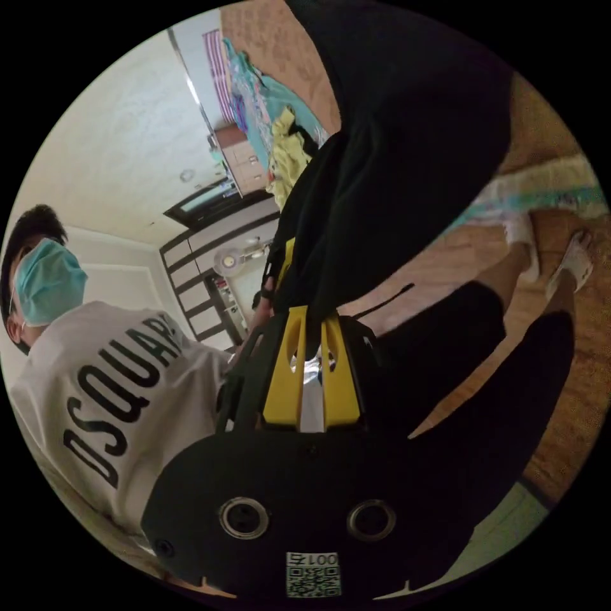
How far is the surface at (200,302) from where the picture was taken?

About 4.05 m.

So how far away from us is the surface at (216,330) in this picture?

4.25 m.

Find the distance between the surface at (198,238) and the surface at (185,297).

Best guess: 1.50 m.

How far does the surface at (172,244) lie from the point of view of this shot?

It's 3.63 m away.

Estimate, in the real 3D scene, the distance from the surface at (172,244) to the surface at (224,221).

The distance is about 1.53 m.

